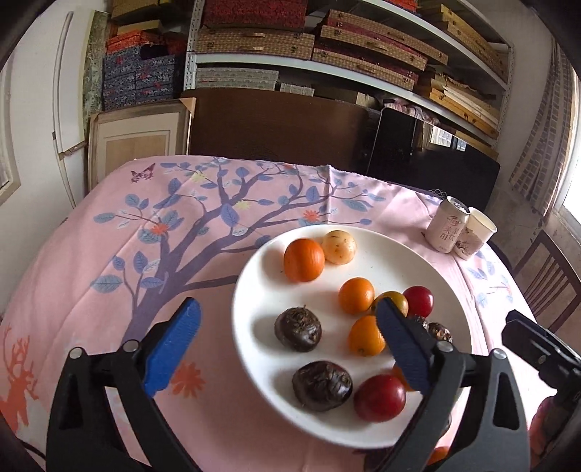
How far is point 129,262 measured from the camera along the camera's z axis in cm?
21.8

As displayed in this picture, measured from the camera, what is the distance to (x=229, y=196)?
358 millimetres

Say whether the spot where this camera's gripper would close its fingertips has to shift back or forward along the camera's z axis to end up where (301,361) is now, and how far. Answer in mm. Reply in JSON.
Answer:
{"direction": "forward", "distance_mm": 38}

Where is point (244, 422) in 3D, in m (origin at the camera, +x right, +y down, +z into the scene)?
(-0.033, 0.140, 0.126)

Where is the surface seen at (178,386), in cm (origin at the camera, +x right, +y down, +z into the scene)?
(-8.9, 12.0, 13.7)

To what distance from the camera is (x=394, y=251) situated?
0.277 metres

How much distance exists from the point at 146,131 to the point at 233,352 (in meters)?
1.096

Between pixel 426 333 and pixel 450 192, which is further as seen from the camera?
pixel 450 192

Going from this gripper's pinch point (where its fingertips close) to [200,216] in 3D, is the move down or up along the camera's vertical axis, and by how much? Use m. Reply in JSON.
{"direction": "up", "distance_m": 0.066}

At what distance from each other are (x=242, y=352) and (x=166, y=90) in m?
1.241

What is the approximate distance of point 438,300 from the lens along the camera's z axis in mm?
225

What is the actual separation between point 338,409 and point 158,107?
1.183 meters

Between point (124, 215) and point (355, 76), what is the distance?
1058 millimetres

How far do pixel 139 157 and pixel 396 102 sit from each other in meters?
1.347

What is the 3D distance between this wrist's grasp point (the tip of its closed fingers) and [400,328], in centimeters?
6.8

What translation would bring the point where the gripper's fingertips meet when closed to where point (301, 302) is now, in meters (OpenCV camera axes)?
(0.014, 0.029, 0.088)

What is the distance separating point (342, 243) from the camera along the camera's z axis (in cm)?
25.2

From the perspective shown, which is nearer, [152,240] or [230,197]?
[152,240]

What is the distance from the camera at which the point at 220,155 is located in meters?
0.981

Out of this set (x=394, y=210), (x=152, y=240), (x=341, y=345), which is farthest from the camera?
(x=394, y=210)

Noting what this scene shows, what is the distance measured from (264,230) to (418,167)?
101.5 centimetres

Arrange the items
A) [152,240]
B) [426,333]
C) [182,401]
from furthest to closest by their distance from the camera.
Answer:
[152,240]
[182,401]
[426,333]

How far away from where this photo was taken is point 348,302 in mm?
200

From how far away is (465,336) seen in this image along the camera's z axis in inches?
6.62

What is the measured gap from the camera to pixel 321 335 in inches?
7.55

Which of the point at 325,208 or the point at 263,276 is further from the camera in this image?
the point at 325,208

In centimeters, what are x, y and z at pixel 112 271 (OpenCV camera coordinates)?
(-20.6, 3.8, 20.1)
